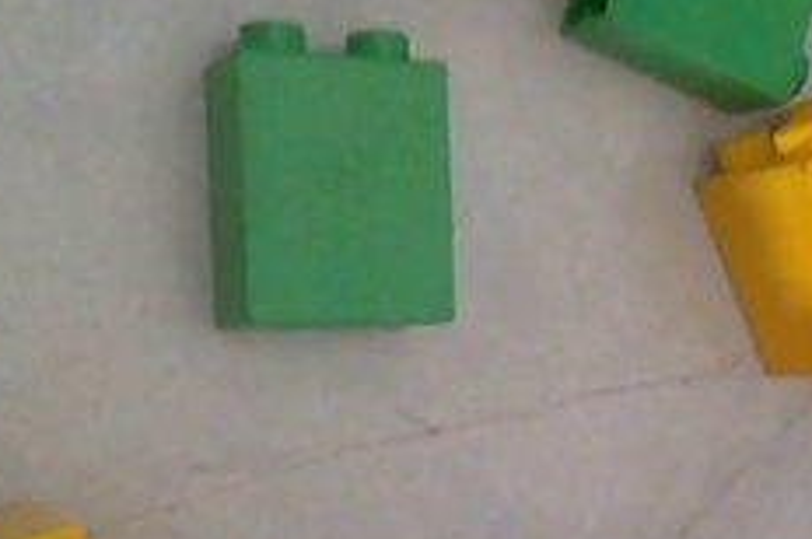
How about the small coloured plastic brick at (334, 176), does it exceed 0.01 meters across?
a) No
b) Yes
b
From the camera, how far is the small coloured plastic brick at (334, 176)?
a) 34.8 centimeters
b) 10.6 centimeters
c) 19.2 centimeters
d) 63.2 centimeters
c
